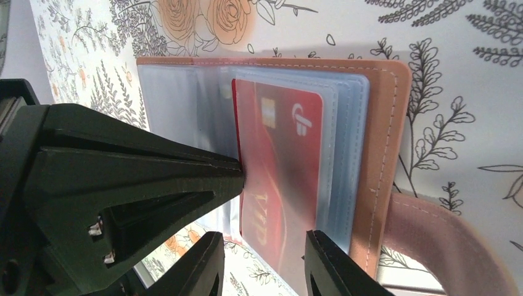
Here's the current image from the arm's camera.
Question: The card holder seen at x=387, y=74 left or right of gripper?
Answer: Right

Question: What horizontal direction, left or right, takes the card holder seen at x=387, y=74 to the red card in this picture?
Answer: Left

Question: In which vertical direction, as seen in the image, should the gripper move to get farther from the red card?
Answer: Down

